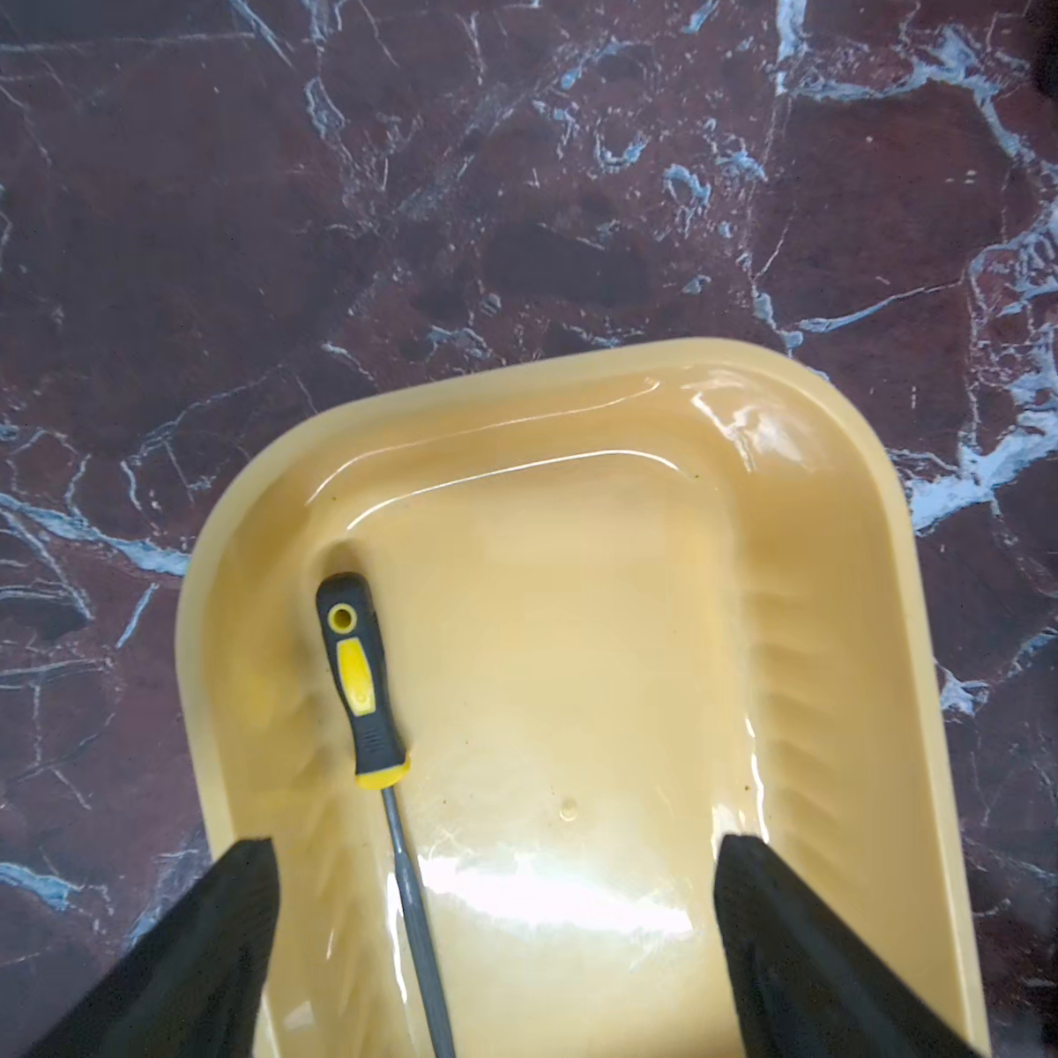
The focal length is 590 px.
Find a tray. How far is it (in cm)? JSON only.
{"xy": [622, 526], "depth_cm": 19.2}
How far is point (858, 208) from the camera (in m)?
0.200
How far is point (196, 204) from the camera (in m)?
0.183
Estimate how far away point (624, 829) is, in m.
0.196
